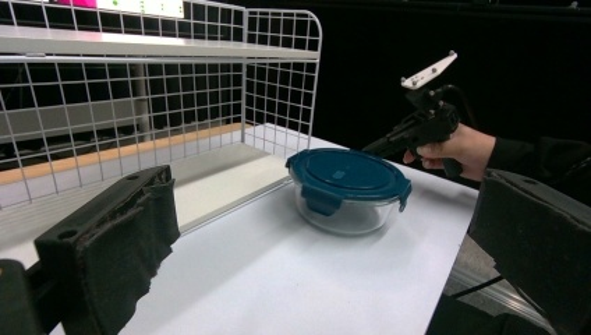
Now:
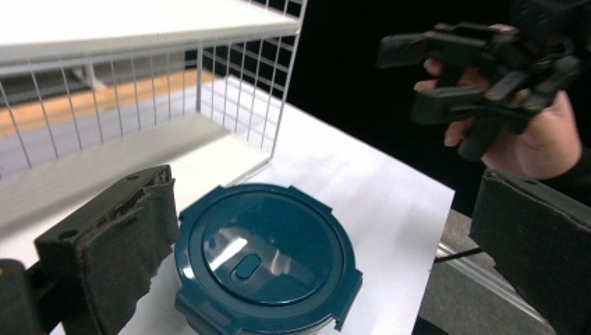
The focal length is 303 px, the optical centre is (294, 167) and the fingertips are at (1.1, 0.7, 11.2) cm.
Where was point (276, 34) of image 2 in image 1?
[300, 59]
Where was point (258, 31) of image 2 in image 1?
[283, 55]
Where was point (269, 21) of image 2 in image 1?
[292, 50]
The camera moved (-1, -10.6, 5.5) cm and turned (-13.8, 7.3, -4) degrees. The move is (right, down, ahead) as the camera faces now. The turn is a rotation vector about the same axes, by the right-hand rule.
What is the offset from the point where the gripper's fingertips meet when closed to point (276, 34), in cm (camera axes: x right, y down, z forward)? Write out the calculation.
Match in image 1: (300, 59)
Lens distortion: small
With the camera's turn undone = (300, 59) rotated by (13.8, -7.3, 4) degrees = (271, -34)
Shift in y = -34 - 34 = -68 px
Pixels from centre = -34 - 167 = -201 px
Depth = (focal length * move down - pixels from centre * move ahead) / shift = (303 * (-10.6) - (-201) * 5.5) / (-68) = (-3211.8 - (-1105.5)) / (-68) = -2106.3 / (-68) = 31.0 cm
Right of the camera = (x - centre x) * depth / focal length = (276 - 294) * 31.0 / 303 = -1.8 cm
Down from the camera = (y - centre y) * depth / focal length = (34 - 167) * 31.0 / 303 = -13.6 cm
From the fingertips = (right, down, depth) - fingertips = (-1.8, -13.6, 31.0) - (1.1, 0.7, 11.2) = (-2.9, -14.3, 19.8) cm
Between the fingers? no
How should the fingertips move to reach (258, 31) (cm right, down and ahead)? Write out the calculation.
Match in image 1: (283, 55)
Lens distortion: small
With the camera's turn undone = (283, 55) rotated by (13.8, -7.3, 4) degrees = (252, -42)
Shift in y = -42 - 31 = -73 px
Pixels from centre = -42 - 167 = -209 px
Depth = (focal length * move down - pixels from centre * move ahead) / shift = (303 * (-10.6) - (-209) * 5.5) / (-73) = (-3211.8 - (-1149.5)) / (-73) = -2062.3 / (-73) = 28.3 cm
Right of the camera = (x - centre x) * depth / focal length = (258 - 294) * 28.3 / 303 = -3.4 cm
Down from the camera = (y - centre y) * depth / focal length = (31 - 167) * 28.3 / 303 = -12.7 cm
From the fingertips = (right, down, depth) - fingertips = (-3.4, -12.7, 28.3) - (1.1, 0.7, 11.2) = (-4.5, -13.4, 17.1) cm
Between the fingers? no
